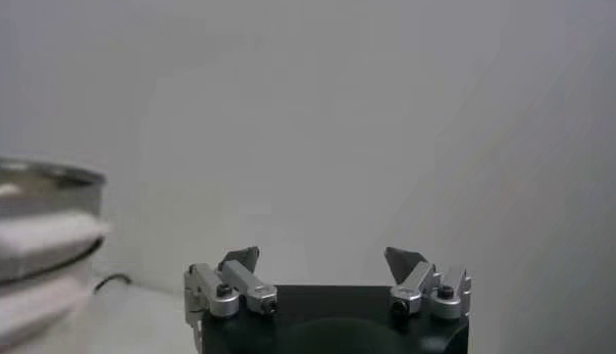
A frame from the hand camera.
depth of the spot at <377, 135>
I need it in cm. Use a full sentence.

The photo places the spot at <377, 135> at a depth of 54.3 cm.

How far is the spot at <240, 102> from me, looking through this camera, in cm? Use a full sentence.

The camera sees the spot at <240, 102> at a depth of 56.4 cm.

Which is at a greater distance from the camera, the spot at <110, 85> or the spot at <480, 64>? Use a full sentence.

Of the pair the spot at <110, 85> and the spot at <480, 64>, the one farther out is the spot at <110, 85>.

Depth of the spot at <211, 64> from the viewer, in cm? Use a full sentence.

The z-distance from the camera to the spot at <211, 64> is 57.1 cm.

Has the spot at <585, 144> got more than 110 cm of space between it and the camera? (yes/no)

No

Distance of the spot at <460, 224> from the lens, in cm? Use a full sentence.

Relative to the camera, the spot at <460, 224> sits at a depth of 54.0 cm.

